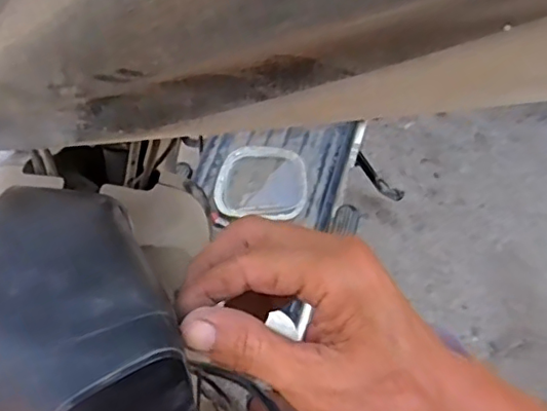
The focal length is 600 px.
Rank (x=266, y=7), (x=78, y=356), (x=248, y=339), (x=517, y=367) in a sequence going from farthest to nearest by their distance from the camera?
(x=517, y=367) > (x=248, y=339) > (x=78, y=356) > (x=266, y=7)

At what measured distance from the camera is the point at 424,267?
4.014 feet

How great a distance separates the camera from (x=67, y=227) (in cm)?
27.5

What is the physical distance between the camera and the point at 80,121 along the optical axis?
213 mm

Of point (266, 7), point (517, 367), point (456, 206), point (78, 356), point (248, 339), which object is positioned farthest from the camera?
point (456, 206)

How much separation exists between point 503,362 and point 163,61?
110.9 centimetres

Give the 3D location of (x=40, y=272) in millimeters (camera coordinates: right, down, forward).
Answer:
(-99, 28, 254)

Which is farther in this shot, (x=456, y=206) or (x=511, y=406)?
(x=456, y=206)

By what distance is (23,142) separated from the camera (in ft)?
0.720

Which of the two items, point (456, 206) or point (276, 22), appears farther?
point (456, 206)

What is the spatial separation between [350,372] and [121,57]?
0.529 feet

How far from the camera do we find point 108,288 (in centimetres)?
25.3

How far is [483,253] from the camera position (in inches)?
48.17

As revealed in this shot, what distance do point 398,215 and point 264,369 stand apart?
107.7cm

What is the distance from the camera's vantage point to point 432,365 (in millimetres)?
273

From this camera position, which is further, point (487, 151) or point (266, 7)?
point (487, 151)

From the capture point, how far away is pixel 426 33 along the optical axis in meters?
0.197

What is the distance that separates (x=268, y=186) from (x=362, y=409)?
69.0 centimetres

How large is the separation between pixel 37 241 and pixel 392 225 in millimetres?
1081

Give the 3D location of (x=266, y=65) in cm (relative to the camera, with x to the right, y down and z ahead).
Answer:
(-0.3, -4.8, 20.3)

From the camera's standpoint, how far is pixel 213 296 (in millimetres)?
277

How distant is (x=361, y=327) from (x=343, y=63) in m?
0.115

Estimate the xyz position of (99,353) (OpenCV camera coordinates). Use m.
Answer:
(-0.069, 0.059, 0.237)
